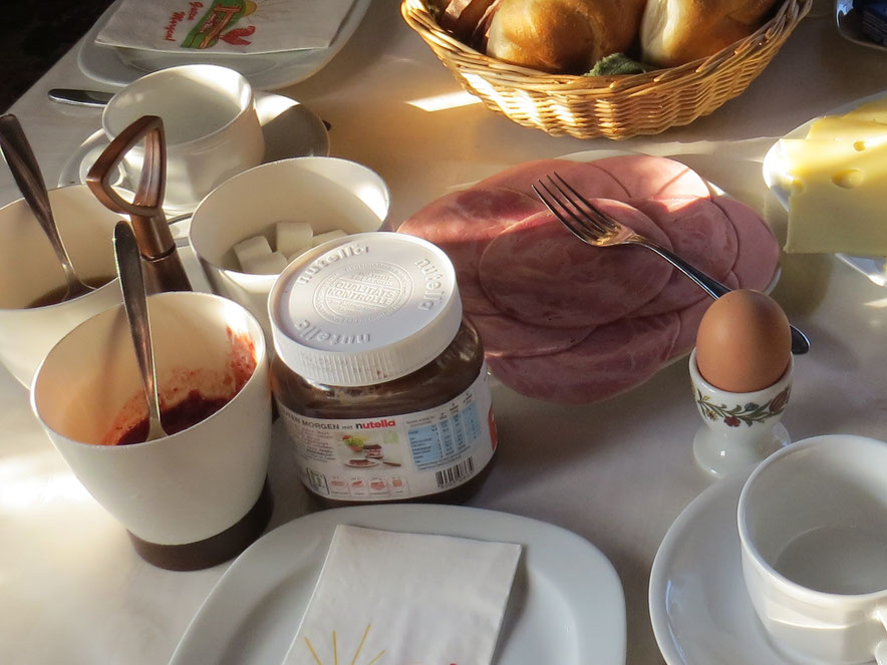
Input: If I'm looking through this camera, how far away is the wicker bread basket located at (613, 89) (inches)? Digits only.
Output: 36.5
